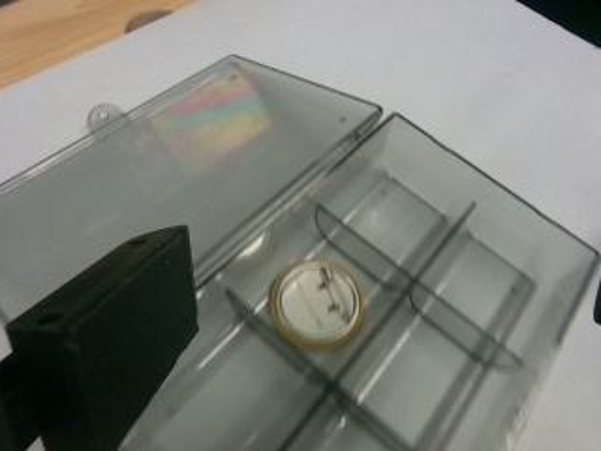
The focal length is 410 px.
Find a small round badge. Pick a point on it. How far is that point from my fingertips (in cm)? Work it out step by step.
Where the fingertips would meet: pixel (391, 252), depth: about 11.4 cm
Small round badge: pixel (316, 295), depth: about 19.9 cm
Forward = object depth - fingertip depth = 19.9 - 11.4 = 8.5 cm
Right of the fingertips: about -2.9 cm
Down from the fingertips: about 2.7 cm
Distance = sqrt(forward^2 + right^2 + down^2) = sqrt(8.5^2 + (-2.9)^2 + 2.7^2) = 9.4 cm
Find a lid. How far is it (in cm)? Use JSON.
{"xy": [200, 162], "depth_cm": 23.1}
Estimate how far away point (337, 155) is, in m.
0.195
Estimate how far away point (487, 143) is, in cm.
27.8
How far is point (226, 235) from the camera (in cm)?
21.1
